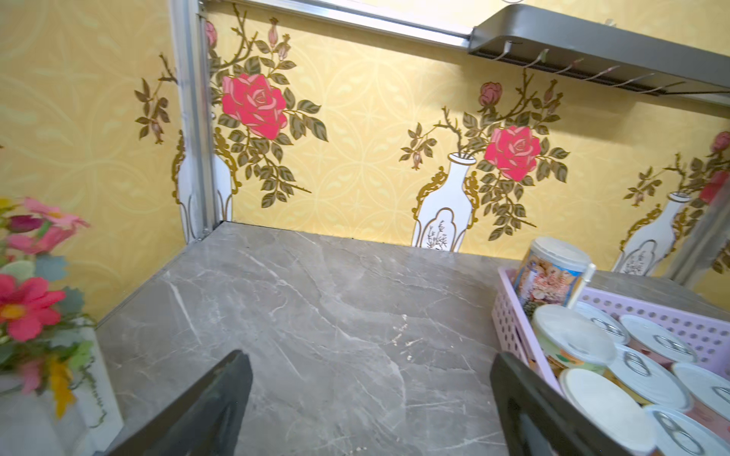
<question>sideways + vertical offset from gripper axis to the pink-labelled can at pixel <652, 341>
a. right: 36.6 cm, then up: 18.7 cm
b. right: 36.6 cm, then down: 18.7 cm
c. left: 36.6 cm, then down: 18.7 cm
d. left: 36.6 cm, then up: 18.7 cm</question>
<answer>b</answer>
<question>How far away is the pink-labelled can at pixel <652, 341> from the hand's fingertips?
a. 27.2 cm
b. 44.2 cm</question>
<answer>b</answer>
